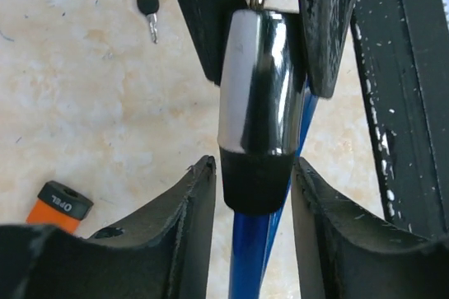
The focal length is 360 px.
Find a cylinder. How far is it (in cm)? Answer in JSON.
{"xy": [263, 79], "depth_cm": 9.3}
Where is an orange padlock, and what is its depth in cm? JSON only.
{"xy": [61, 207], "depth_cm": 32.0}
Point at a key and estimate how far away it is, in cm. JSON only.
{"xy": [146, 1], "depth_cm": 36.9}
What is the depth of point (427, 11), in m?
0.419
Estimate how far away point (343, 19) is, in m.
0.100
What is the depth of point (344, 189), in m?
0.390
